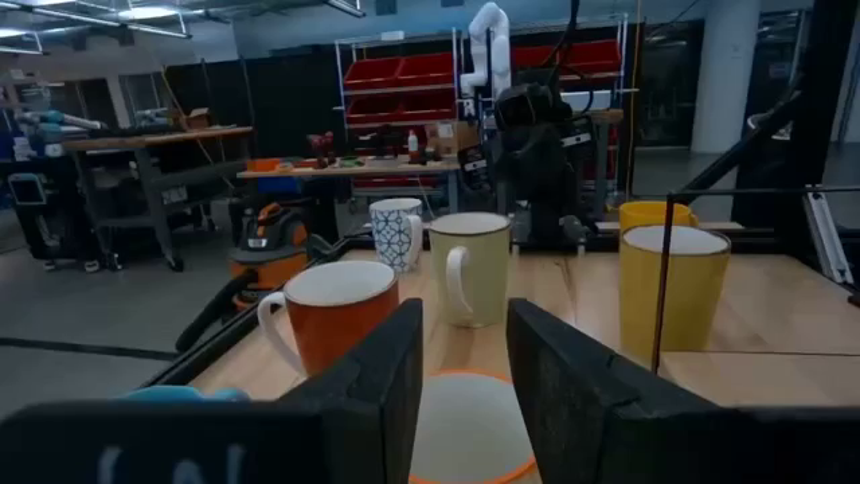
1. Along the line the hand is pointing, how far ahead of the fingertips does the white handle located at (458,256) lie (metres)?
around 0.329 metres
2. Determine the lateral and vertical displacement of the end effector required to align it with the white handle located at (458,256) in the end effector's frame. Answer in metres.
right: 0.015 metres; down: 0.110 metres
